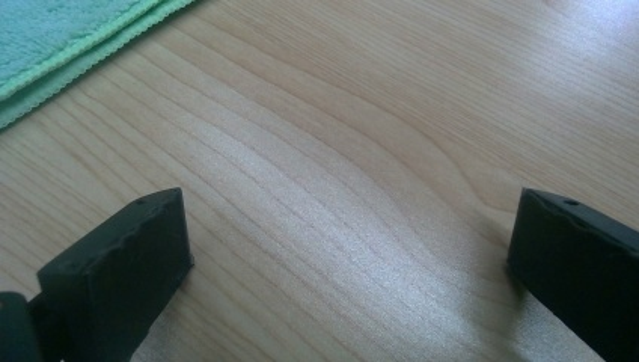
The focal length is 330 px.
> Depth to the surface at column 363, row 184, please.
I'd estimate 107 mm.
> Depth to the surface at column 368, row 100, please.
I'd estimate 122 mm.
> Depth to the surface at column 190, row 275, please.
I'd estimate 94 mm.
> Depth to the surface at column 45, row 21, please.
I'd estimate 129 mm.
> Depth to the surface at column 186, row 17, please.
I'd estimate 143 mm.
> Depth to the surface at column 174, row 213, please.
I'd estimate 76 mm.
